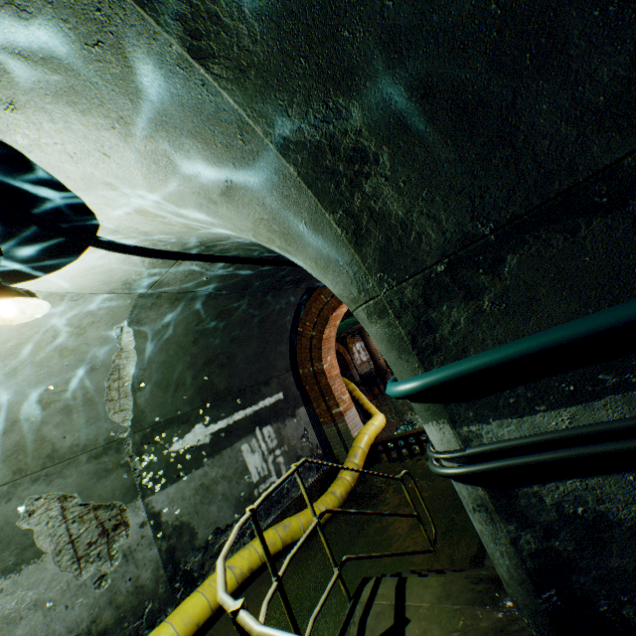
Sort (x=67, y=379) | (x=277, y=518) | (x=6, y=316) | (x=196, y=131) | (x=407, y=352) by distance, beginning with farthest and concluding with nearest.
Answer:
(x=277, y=518), (x=67, y=379), (x=6, y=316), (x=407, y=352), (x=196, y=131)

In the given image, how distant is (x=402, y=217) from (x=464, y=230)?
33 cm

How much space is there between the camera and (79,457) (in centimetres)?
423

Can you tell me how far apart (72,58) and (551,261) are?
2.45m

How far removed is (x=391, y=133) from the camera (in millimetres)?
1602

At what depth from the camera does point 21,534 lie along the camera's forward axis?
3.56m

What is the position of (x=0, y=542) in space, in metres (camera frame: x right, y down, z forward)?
(-3.40, 2.40, 3.41)

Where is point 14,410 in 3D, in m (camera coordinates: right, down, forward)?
(-3.48, 1.07, 3.65)

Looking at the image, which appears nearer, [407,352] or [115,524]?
[407,352]

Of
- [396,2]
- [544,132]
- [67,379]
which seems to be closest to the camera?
[396,2]

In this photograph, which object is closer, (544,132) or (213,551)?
(544,132)

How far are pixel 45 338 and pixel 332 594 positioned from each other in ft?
16.6

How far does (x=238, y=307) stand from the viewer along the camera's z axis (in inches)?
239

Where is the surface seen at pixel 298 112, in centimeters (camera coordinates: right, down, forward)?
(-10, -105, 162)

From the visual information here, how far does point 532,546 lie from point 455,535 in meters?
3.12

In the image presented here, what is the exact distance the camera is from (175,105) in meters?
1.64

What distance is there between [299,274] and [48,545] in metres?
5.04

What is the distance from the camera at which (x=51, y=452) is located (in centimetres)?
400

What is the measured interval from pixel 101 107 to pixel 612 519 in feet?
11.0

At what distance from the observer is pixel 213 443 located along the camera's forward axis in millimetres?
5871

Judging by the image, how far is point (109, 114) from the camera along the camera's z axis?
5.50 ft

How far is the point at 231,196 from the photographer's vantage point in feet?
6.69

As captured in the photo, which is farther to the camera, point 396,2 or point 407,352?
point 407,352
